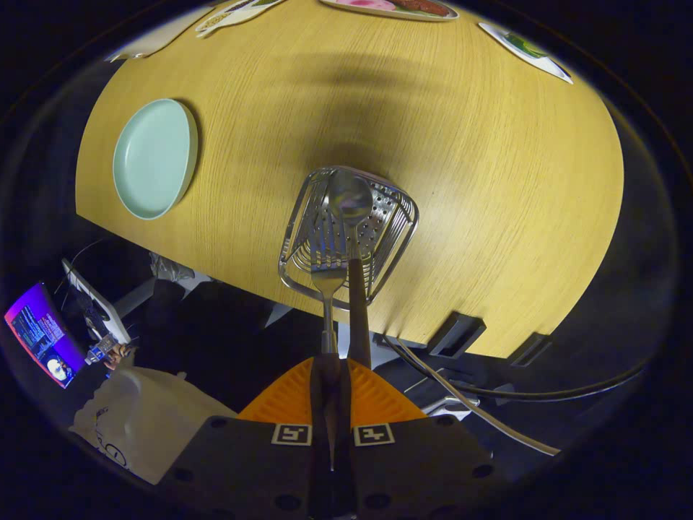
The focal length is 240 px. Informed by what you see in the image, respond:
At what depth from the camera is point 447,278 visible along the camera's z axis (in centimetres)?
25.1

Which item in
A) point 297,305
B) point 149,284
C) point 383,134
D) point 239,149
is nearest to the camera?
point 383,134

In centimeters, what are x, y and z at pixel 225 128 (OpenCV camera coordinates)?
(-14.2, -18.4, 21.5)

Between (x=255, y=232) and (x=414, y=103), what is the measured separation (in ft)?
0.819

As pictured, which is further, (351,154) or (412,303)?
(412,303)

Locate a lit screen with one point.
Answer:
(42, 336)

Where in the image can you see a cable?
[479,412]

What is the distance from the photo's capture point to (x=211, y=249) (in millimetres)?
296

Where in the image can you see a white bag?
(147,419)

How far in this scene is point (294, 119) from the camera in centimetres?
20.6

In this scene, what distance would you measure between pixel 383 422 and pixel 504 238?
0.244m

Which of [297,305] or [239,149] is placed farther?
[297,305]

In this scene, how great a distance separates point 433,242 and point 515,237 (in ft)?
0.338

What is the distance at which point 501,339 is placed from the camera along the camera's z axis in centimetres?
27.5

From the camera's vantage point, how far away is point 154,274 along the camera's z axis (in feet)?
2.681

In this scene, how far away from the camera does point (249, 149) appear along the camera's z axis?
22.6 cm

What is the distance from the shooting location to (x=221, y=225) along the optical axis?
27.6cm

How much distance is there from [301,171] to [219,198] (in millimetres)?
116

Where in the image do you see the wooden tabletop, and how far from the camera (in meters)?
(479, 180), 0.203 meters

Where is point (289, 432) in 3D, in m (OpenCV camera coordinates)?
(-0.018, 0.066, 0.057)

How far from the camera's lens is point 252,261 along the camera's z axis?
29.2 centimetres
